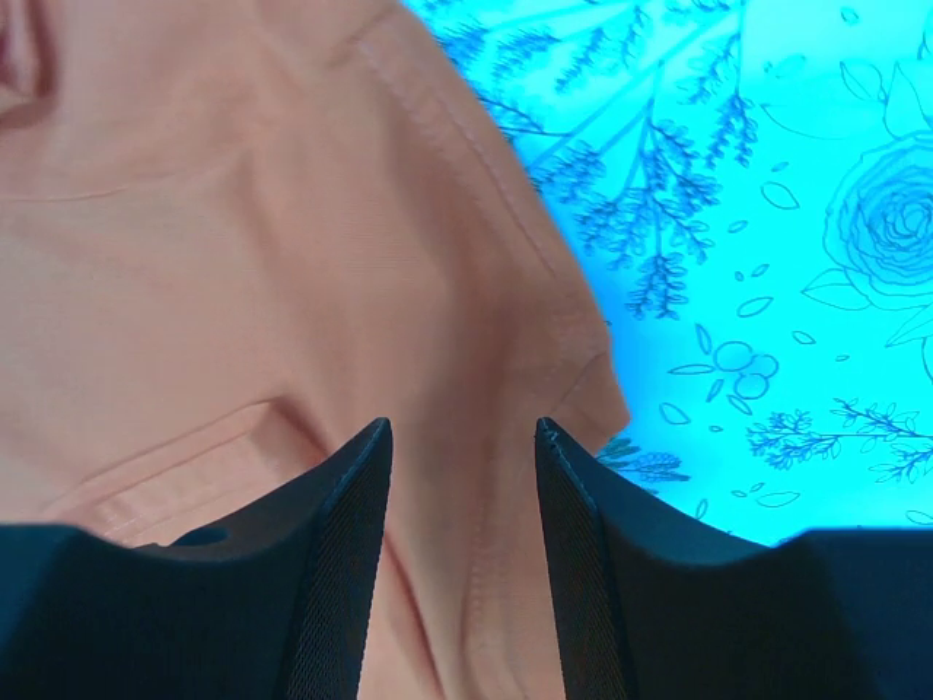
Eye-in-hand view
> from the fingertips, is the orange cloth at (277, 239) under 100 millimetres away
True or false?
True
